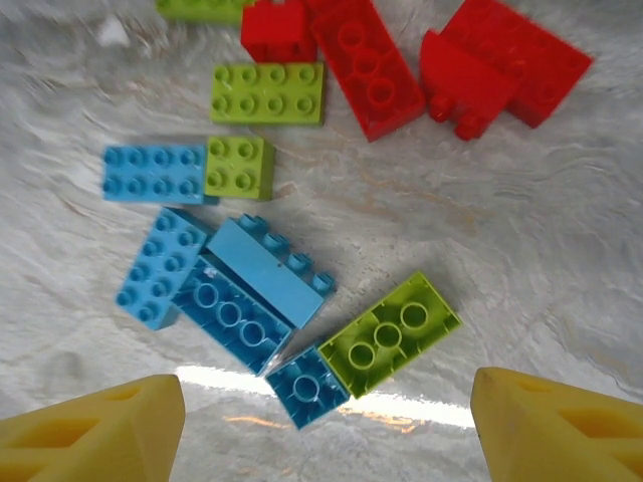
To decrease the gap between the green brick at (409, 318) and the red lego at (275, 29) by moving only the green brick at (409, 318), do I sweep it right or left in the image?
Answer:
left
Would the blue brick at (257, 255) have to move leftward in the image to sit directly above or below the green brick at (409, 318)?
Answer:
no
